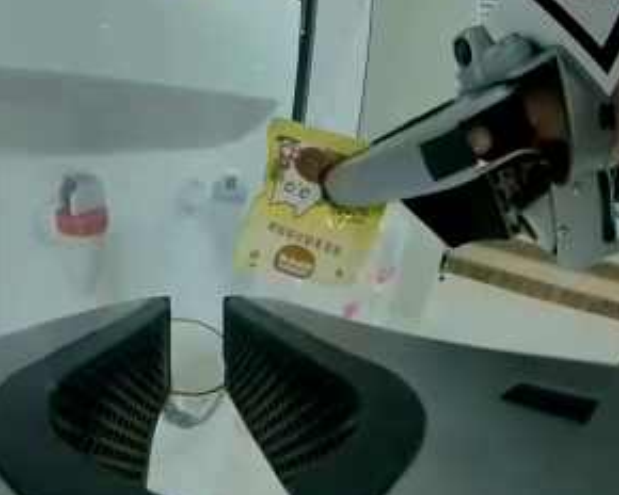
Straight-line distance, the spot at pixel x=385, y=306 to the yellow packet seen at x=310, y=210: 1.219 meters.
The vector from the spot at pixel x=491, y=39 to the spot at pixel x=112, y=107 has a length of 0.230 meters.
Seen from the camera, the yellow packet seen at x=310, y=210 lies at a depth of 0.192 meters.
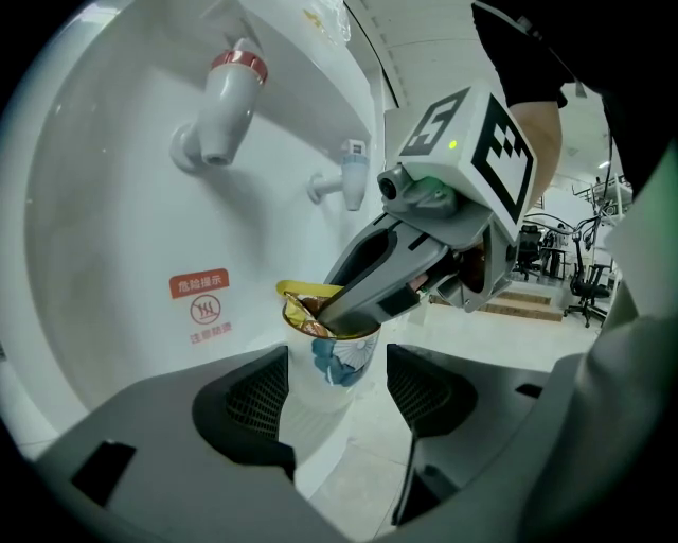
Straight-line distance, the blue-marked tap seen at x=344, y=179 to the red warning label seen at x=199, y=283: 0.138 meters.
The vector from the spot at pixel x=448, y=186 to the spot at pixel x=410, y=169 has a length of 0.034 meters.
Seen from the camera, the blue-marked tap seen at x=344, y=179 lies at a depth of 0.128 meters.
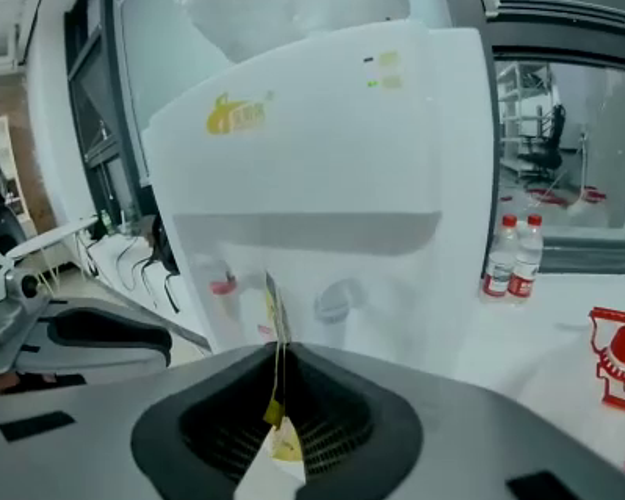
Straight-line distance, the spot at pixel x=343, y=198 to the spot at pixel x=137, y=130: 1.728 meters.
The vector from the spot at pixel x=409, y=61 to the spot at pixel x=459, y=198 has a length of 0.076 meters.
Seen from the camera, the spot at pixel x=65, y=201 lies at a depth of 1.495 meters.
